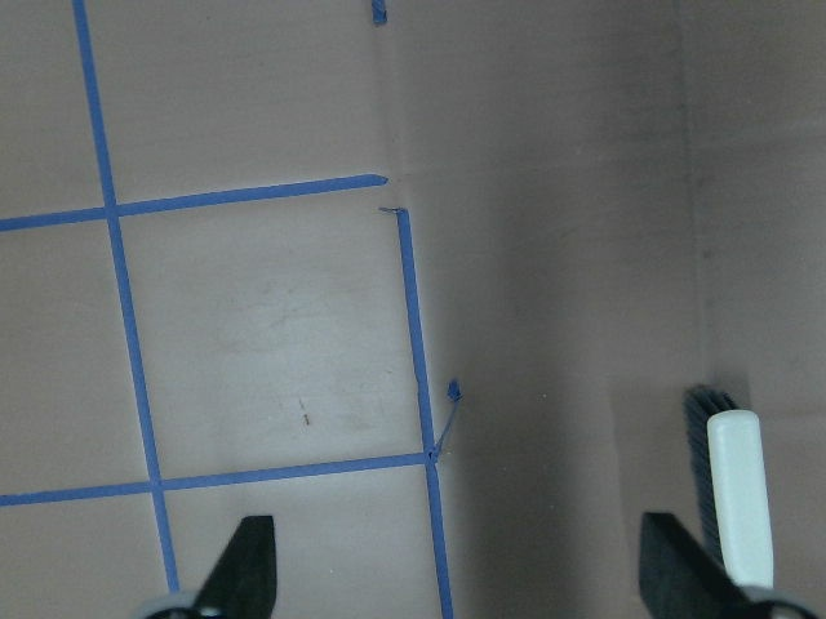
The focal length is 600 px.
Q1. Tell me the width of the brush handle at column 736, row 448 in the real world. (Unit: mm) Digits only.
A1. 39

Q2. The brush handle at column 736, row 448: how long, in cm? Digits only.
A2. 13.9

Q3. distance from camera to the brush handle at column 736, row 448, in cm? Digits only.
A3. 45.3

